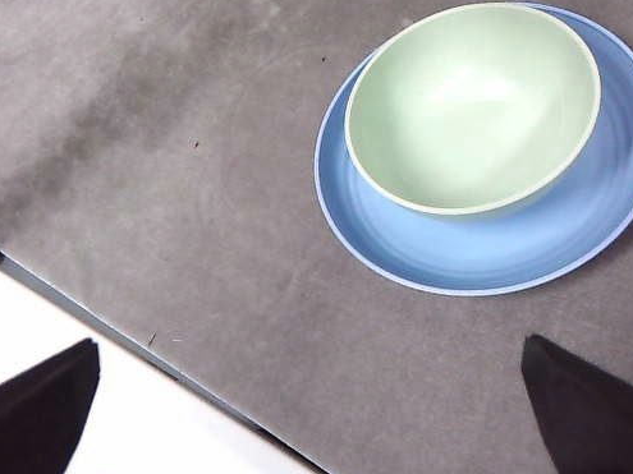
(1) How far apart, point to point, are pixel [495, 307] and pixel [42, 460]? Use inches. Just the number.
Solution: 10.7
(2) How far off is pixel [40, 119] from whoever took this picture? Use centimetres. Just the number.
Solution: 55.6
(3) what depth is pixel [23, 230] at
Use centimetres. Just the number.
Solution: 50.3
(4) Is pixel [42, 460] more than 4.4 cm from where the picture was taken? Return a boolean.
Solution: True
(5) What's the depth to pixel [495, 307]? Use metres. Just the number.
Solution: 0.330
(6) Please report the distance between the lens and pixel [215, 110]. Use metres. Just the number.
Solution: 0.473
